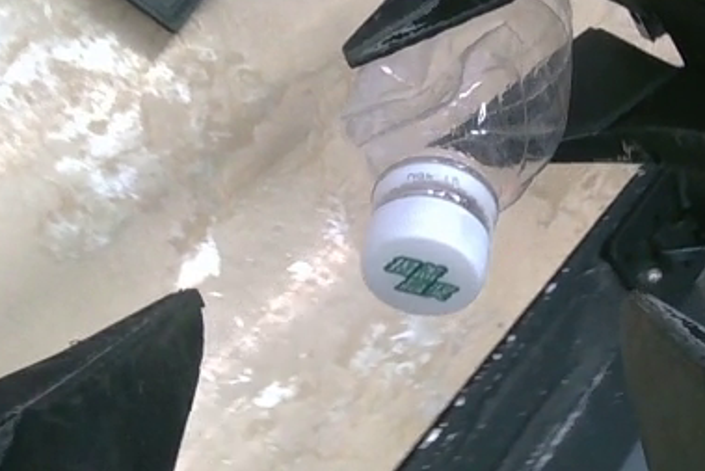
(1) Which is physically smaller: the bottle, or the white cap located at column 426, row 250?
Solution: the white cap
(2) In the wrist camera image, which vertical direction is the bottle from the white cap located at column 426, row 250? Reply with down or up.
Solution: up
